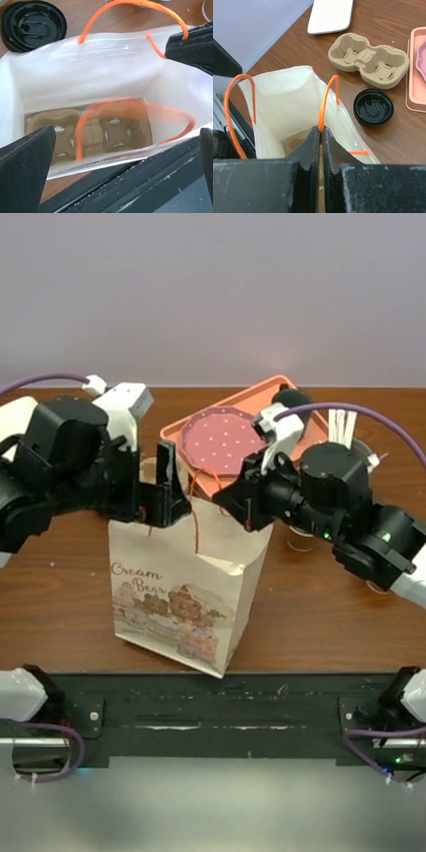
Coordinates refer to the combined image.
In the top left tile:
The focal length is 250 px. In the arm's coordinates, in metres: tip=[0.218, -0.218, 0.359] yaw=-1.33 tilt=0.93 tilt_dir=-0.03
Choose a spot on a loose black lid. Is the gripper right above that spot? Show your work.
Loose black lid: at (33, 26)
Going straight down, the gripper lands at: (72, 111)
Error right in the image ~ -0.067 m
Error up in the image ~ 0.140 m
Image right, in the arm's axes = (cos(yaw), sin(yaw)) = (cos(-1.33), sin(-1.33)) = (0.238, -0.971)
Image up, in the arm's axes = (-sin(yaw), cos(yaw)) = (0.971, 0.238)
Move = error right * image right + error up * image up = -0.067 * (0.238, -0.971) + 0.140 * (0.971, 0.238) = (0.120, 0.098) m
Target = tip + move = (0.218, -0.218) + (0.120, 0.098) = (0.338, -0.120) m
Length of the move = sqrt(0.120**2 + 0.098**2) = 0.155 m
Lined up (within 0.02 m)? 0.155 >= 0.02, so no
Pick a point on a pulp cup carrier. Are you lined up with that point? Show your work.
Pulp cup carrier: at (104, 133)
Going straight down, the gripper lands at: (72, 111)
Error right in the image ~ 0.059 m
Error up in the image ~ -0.042 m
Image right, in the arm's axes = (cos(yaw), sin(yaw)) = (cos(-1.33), sin(-1.33)) = (0.238, -0.971)
Image up, in the arm's axes = (-sin(yaw), cos(yaw)) = (0.971, 0.238)
Move = error right * image right + error up * image up = 0.059 * (0.238, -0.971) + (-0.042) * (0.971, 0.238) = (-0.027, -0.067) m
Target = tip + move = (0.218, -0.218) + (-0.027, -0.067) = (0.191, -0.285) m
Length of the move = sqrt((-0.027)**2 + (-0.067)**2) = 0.072 m
Lined up (within 0.02 m)? 0.072 >= 0.02, so no
